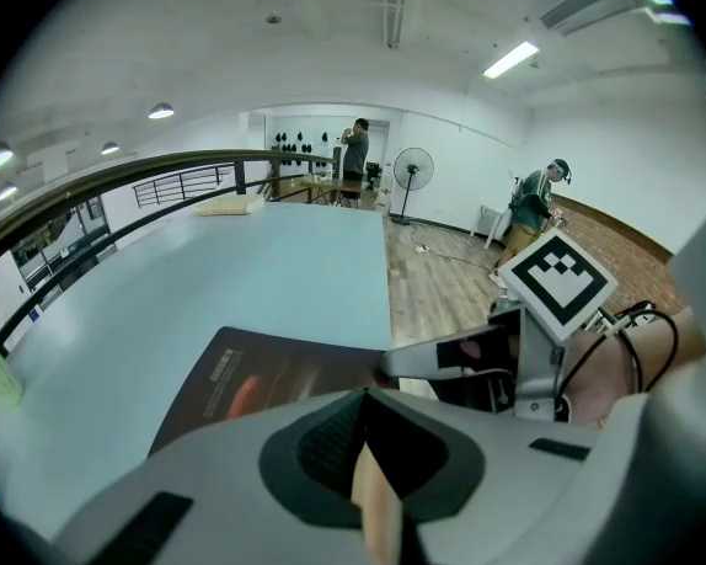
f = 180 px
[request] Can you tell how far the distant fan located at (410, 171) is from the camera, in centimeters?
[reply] approximately 308.5 centimeters
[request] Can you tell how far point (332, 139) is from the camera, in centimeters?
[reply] approximately 461.4 centimeters
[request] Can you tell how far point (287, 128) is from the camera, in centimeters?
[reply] approximately 444.2 centimeters
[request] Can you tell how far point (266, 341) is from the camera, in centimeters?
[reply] approximately 17.7 centimeters
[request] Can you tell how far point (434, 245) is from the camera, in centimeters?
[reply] approximately 271.9 centimeters
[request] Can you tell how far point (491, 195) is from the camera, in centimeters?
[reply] approximately 308.1 centimeters
